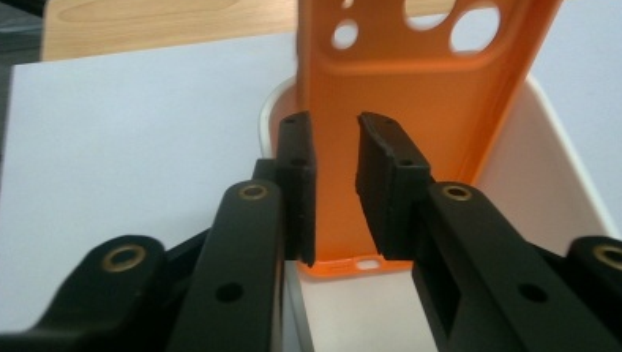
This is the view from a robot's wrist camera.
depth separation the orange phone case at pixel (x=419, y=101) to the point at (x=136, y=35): 14cm
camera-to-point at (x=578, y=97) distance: 24cm
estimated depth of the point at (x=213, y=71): 22cm
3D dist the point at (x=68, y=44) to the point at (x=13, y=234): 15cm
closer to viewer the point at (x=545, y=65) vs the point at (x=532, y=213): the point at (x=532, y=213)
